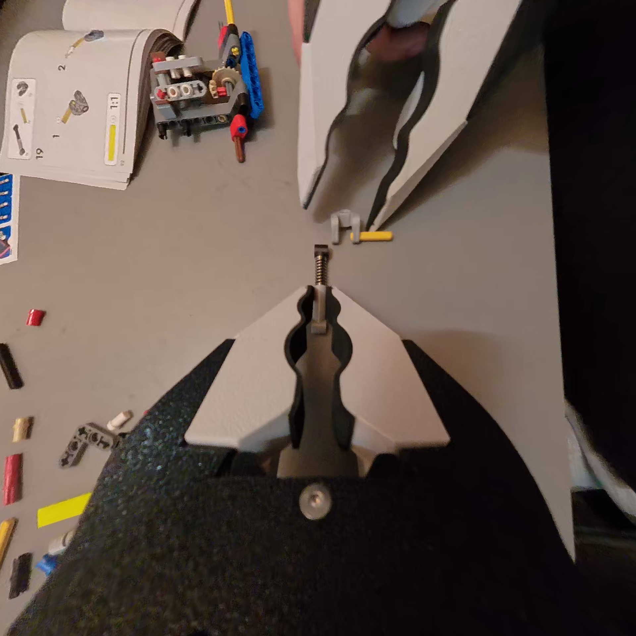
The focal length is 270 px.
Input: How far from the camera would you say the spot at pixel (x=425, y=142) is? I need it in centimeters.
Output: 12.6 cm.
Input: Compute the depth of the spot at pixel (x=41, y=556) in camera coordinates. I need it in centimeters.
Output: 13.3 cm.
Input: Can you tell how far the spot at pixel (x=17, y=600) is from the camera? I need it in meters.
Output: 0.129 m.
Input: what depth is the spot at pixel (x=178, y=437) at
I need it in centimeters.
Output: 6.5 cm.
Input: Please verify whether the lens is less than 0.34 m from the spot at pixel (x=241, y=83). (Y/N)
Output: Y.
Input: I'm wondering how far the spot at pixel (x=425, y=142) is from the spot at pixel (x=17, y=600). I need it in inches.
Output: 11.6 in.
